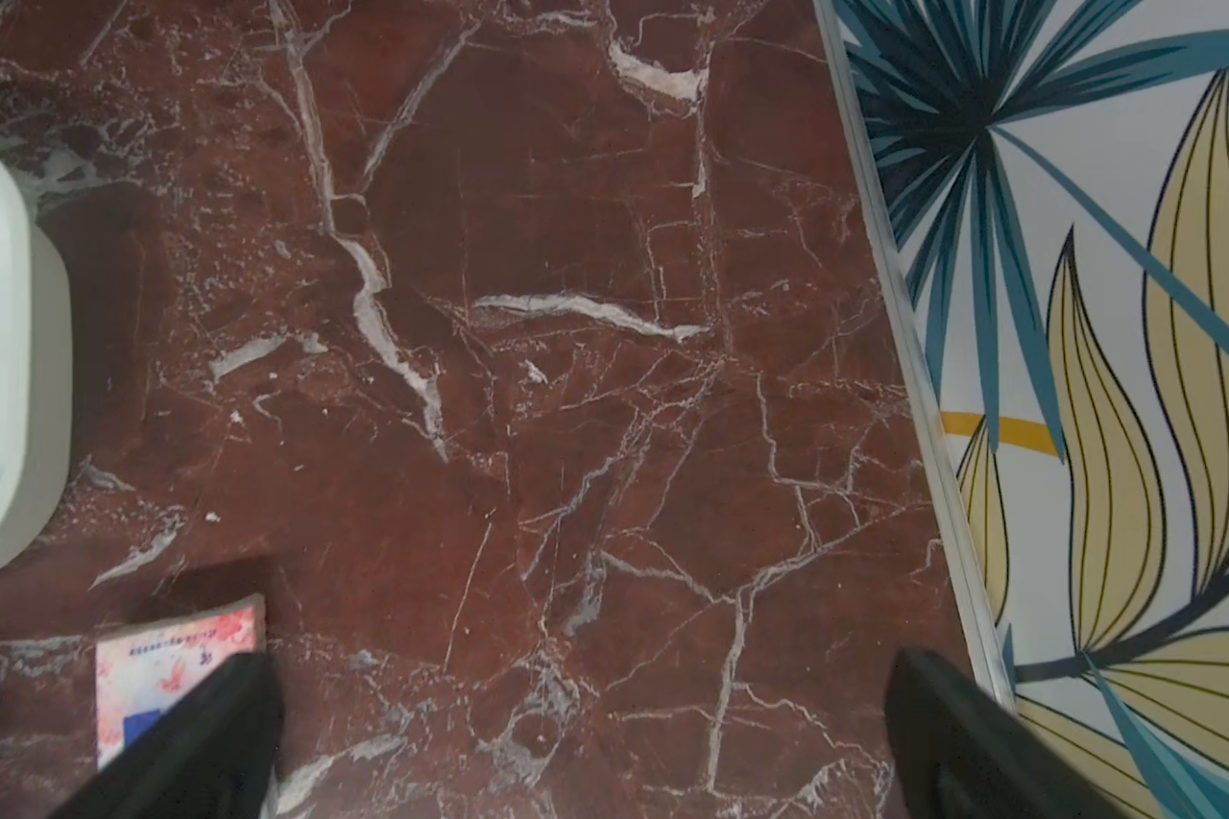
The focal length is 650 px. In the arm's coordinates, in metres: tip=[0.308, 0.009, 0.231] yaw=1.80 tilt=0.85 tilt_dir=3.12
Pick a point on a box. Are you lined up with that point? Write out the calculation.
Box: pixel (13, 307)
Where the gripper would land if lowered straight down: (453, 605)
Offset right in the image ≈ -0.162 m
Offset up in the image ≈ 0.092 m
Image right, in the arm's axes = (cos(yaw), sin(yaw)) = (cos(1.80), sin(1.80)) = (-0.227, 0.974)
Image up, in the arm's axes = (-sin(yaw), cos(yaw)) = (-0.974, -0.227)
Move = offset right × image right + offset up × image up = -0.162 × (-0.227, 0.974) + 0.092 × (-0.974, -0.227) = (-0.053, -0.179) m
Goal = tip + move = (0.308, 0.009) + (-0.053, -0.179) = (0.255, -0.170) m
Distance to move = √((-0.053)² + (-0.179)²) = 0.187 m
Lined up (within 0.02 m)? 0.187 ≥ 0.02, so no
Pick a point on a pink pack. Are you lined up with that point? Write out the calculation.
Pink pack: pixel (166, 671)
Where the gripper would land if lowered straight down: (453, 605)
Offset right in the image ≈ -0.105 m
Offset up in the image ≈ -0.019 m
Image right, in the arm's axes = (cos(yaw), sin(yaw)) = (cos(1.80), sin(1.80)) = (-0.227, 0.974)
Image up, in the arm's axes = (-sin(yaw), cos(yaw)) = (-0.974, -0.227)
Move = offset right × image right + offset up × image up = -0.105 × (-0.227, 0.974) + (-0.019) × (-0.974, -0.227) = (0.042, -0.098) m
Goal = tip + move = (0.308, 0.009) + (0.042, -0.098) = (0.350, -0.089) m
Distance to move = √(0.042² + (-0.098)²) = 0.107 m
Lined up (within 0.02 m)? 0.107 ≥ 0.02, so no
